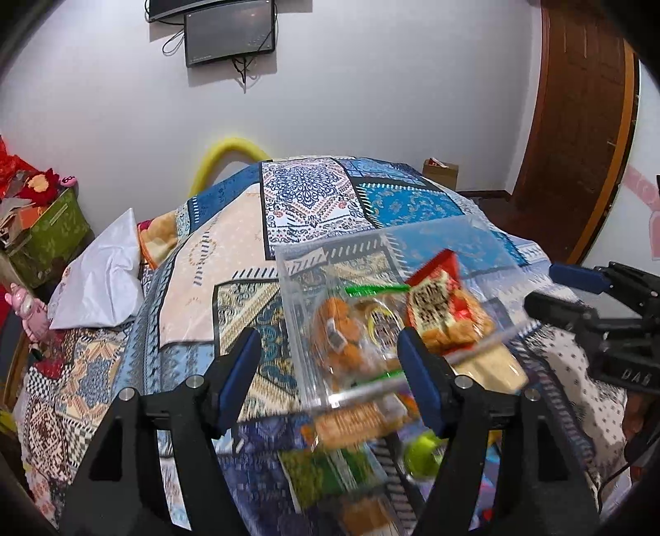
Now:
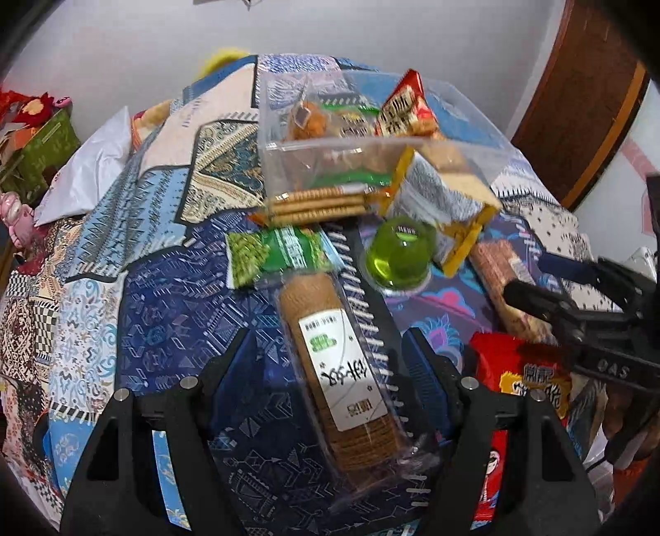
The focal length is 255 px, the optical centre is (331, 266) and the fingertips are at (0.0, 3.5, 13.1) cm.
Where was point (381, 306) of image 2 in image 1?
[419, 500]
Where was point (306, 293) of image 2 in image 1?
[360, 518]
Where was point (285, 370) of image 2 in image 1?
out of view
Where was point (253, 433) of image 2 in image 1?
out of view
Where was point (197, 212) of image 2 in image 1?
[239, 413]
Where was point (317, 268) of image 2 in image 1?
[366, 486]
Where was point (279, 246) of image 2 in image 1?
[331, 468]
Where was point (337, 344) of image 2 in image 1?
out of view
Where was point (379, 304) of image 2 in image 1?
[418, 499]
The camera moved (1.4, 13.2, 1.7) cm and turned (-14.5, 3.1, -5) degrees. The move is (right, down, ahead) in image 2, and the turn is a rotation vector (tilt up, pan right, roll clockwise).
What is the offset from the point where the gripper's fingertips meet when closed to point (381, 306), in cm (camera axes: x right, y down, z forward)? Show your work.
In image 1: (419, 500)
Lens distortion: too large to triangulate
Depth by eye ≈ 16.6 cm
Right of the camera ≈ 3.4 cm
Down from the camera ≈ 2.7 cm
Offset = (right, down, depth) - fingertips = (3.4, 2.7, 16.6) - (0.0, 3.5, 13.1) = (3.4, -0.8, 3.5) cm
Between the fingers? no
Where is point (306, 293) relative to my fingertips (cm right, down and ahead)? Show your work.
In image 1: (360, 518)
Lens distortion: too large to triangulate
Depth by eye ≈ 13.6 cm
Right of the camera = (x - centre x) * depth / focal length = (306 - 331) * 13.6 / 255 = -1.3 cm
Down from the camera = (y - centre y) * depth / focal length = (293 - 266) * 13.6 / 255 = 1.4 cm
Offset = (right, down, depth) - fingertips = (-1.3, 1.4, 13.6) - (0.0, 3.5, 13.1) = (-1.3, -2.1, 0.5) cm
Between the fingers? maybe
